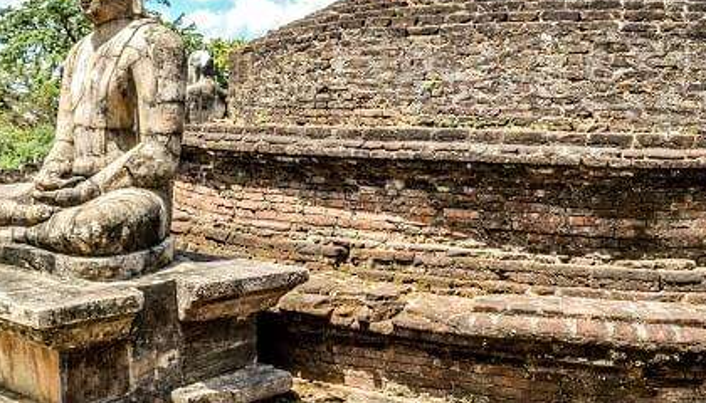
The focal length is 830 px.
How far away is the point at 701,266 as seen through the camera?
5272 mm

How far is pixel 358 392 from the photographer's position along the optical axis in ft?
17.3

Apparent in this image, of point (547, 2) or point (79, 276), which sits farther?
point (547, 2)

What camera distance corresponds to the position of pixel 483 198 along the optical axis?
5.39m

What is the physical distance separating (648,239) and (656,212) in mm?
177

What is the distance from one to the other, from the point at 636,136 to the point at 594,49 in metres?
1.11

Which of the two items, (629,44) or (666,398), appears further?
(629,44)

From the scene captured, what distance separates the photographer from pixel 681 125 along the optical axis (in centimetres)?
588

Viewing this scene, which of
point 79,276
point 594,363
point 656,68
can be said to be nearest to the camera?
point 79,276

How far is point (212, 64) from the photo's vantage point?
405 inches

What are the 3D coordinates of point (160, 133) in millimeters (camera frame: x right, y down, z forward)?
(-1044, -370, 4459)

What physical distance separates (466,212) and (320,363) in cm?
136

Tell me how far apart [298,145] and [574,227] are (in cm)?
194

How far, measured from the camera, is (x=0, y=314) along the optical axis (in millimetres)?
3720

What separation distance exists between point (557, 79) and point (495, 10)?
2.49ft

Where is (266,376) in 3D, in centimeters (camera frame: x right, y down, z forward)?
(-49, 98, 471)

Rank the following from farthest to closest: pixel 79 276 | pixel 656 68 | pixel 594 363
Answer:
pixel 656 68 → pixel 594 363 → pixel 79 276

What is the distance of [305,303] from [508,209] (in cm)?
143

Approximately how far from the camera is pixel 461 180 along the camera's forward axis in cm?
542

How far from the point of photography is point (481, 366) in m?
5.01

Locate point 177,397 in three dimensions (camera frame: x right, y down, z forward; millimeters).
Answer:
(-899, 998, 4290)

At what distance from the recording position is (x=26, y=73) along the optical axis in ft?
77.5
